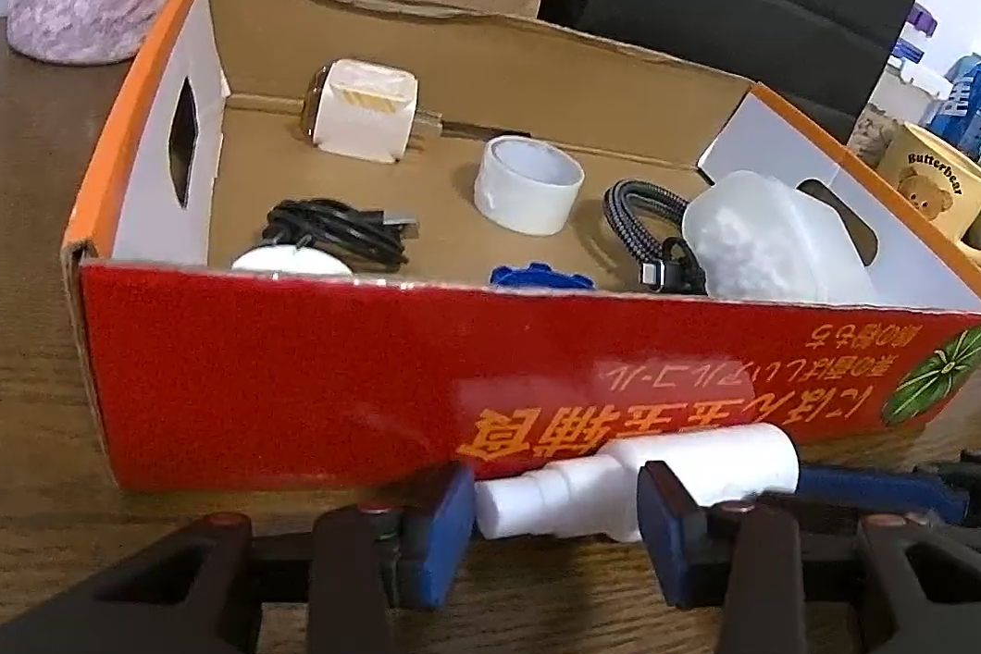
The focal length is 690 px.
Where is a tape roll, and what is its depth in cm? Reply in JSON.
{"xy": [528, 183], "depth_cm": 28.2}
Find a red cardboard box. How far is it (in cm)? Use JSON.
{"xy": [220, 380], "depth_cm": 12.5}
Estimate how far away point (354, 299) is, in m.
0.123
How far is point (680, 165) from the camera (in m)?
0.427
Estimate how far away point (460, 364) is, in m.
0.145
